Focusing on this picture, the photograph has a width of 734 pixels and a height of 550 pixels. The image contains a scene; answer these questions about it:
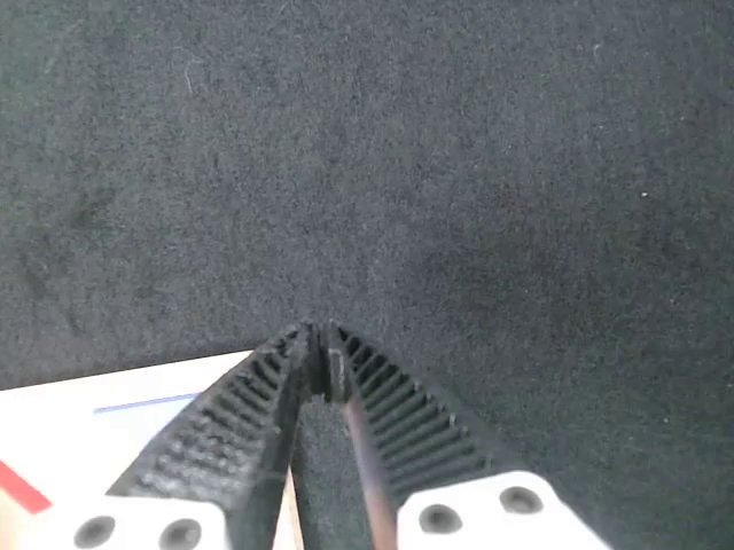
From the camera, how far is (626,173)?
0.16 meters

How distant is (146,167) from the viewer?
0.568ft

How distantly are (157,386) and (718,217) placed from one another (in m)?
0.18

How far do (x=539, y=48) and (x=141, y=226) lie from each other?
13.9 centimetres

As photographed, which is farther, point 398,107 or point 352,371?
point 398,107

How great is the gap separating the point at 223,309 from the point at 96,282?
44mm

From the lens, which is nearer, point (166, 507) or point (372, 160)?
point (166, 507)

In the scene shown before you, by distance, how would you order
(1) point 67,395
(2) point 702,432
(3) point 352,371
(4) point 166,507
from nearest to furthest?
(4) point 166,507
(3) point 352,371
(2) point 702,432
(1) point 67,395

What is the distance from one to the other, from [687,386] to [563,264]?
0.163ft

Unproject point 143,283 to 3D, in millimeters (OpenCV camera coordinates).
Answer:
(-71, 5, 173)

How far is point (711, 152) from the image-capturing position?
0.504 ft

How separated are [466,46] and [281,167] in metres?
0.07

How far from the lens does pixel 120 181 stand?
0.17 meters

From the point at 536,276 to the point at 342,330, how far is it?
6.8cm

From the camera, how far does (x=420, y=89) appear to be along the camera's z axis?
16.4cm

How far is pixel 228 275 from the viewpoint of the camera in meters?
0.17

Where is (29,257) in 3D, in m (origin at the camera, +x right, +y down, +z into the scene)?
(-0.113, -0.003, 0.178)

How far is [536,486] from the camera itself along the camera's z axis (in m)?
0.08

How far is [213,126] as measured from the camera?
0.560ft

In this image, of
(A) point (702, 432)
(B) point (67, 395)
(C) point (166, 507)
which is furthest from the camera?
(B) point (67, 395)

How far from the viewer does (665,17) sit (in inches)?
6.15

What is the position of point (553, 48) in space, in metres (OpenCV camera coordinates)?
(0.059, -0.067, 0.160)
